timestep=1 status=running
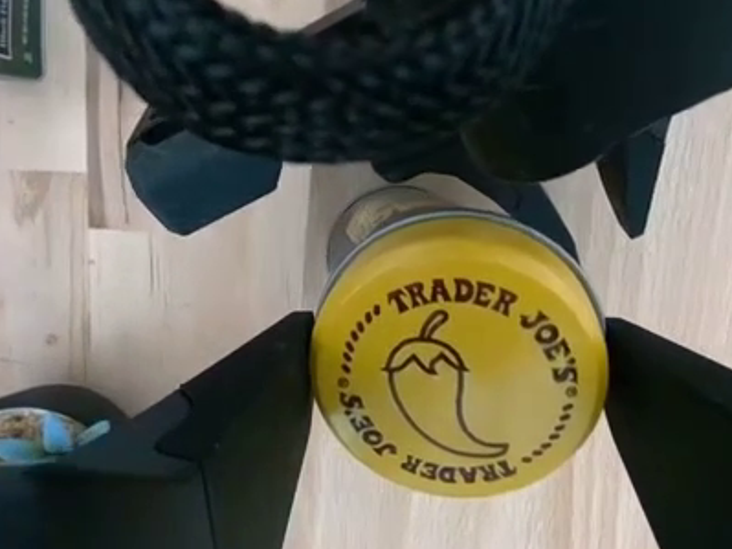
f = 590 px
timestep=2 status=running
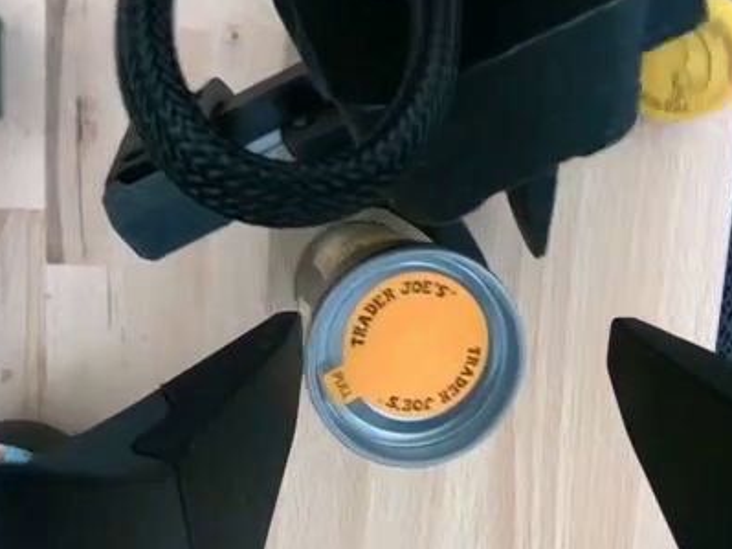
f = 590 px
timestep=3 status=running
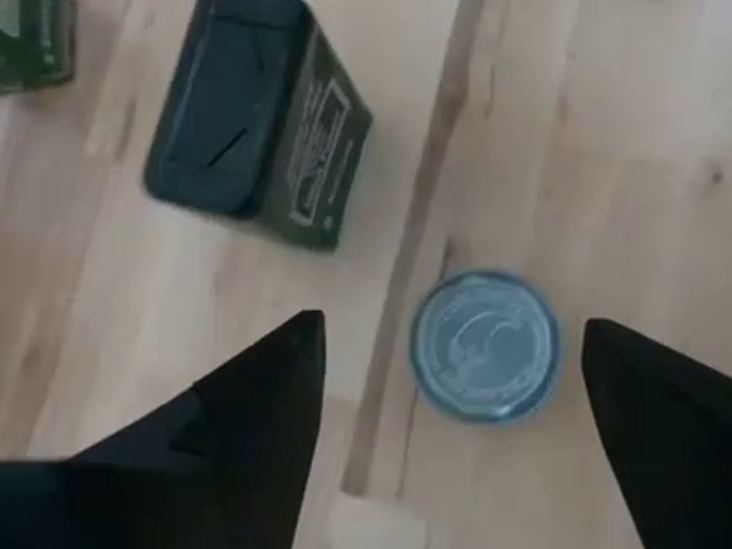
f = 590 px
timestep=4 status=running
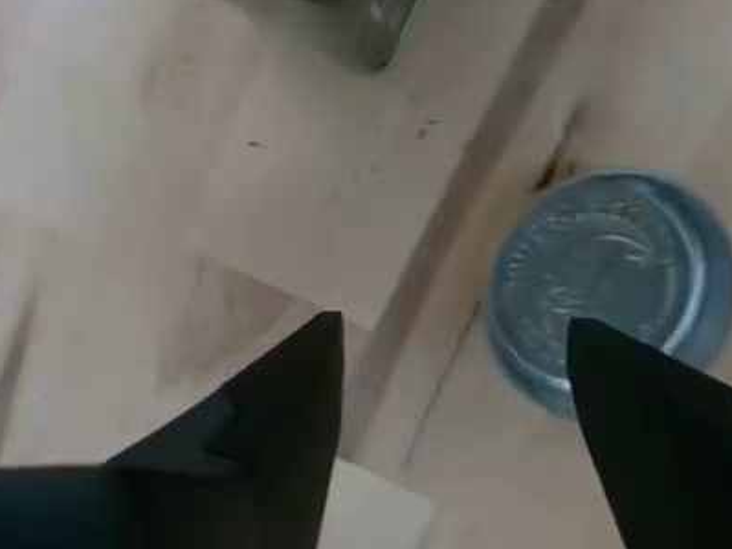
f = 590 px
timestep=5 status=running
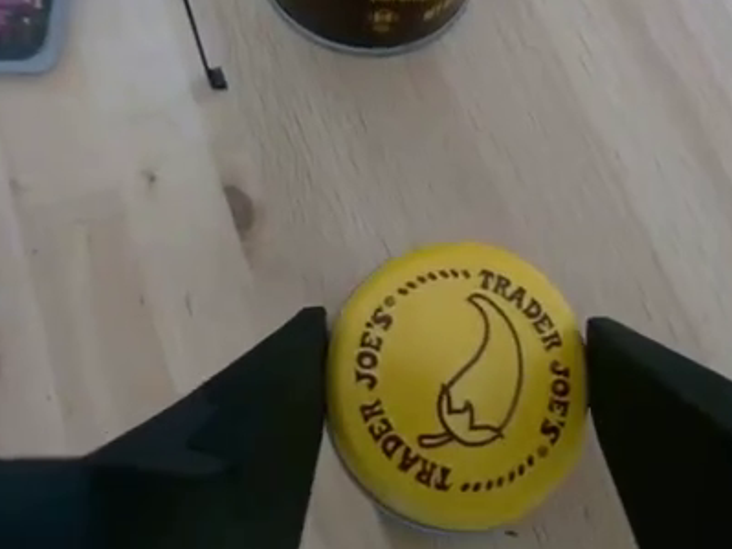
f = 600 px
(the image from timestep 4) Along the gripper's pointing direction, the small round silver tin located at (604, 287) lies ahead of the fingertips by 2 centimetres.
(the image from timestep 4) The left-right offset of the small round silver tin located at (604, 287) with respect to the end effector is 3 centimetres to the right.
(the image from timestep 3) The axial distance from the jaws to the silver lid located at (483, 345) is 8 centimetres.
